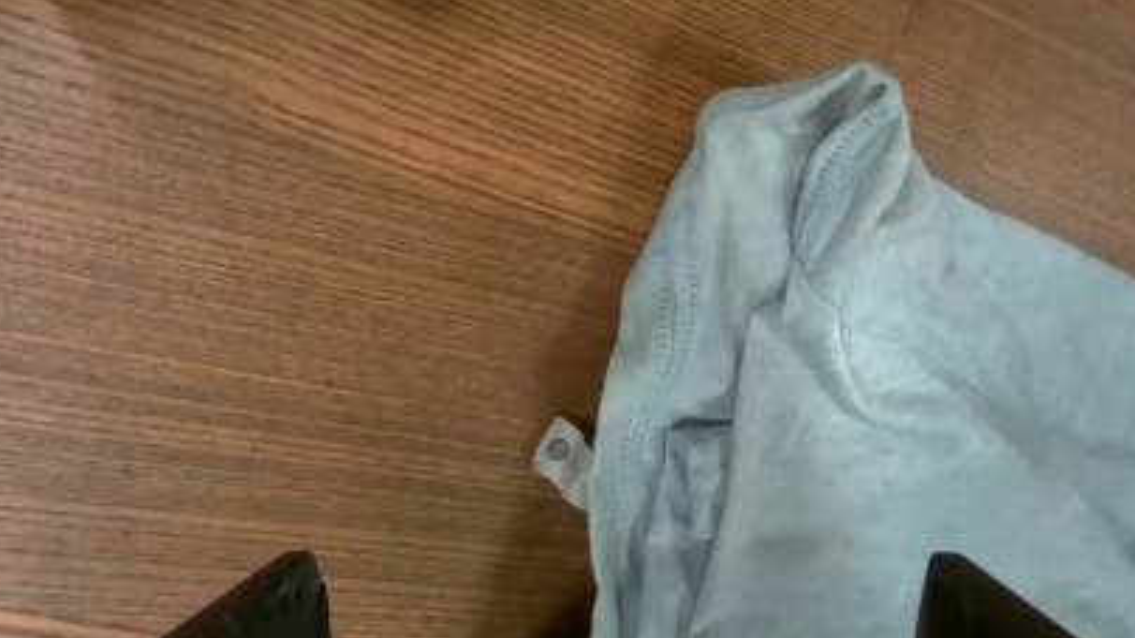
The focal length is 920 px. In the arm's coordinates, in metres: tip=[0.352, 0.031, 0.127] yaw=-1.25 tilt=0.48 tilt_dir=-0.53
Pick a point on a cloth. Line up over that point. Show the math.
Cloth: at (906, 386)
Spot straight below the gripper: (416, 332)
Error right in the image: about 0.151 m
Error up in the image: about -0.029 m
Image right, in the arm's axes = (cos(yaw), sin(yaw)) = (cos(-1.25), sin(-1.25)) = (0.315, -0.949)
Image up, in the arm's axes = (-sin(yaw), cos(yaw)) = (0.949, 0.315)
Move = error right * image right + error up * image up = 0.151 * (0.315, -0.949) + (-0.029) * (0.949, 0.315) = (0.020, -0.152) m
New position = tip + move = (0.352, 0.031) + (0.020, -0.152) = (0.372, -0.121) m
Distance to move = sqrt(0.020^2 + (-0.152)^2) = 0.153 m
Lined up already (within 0.02 m)? 0.153 >= 0.02, so no
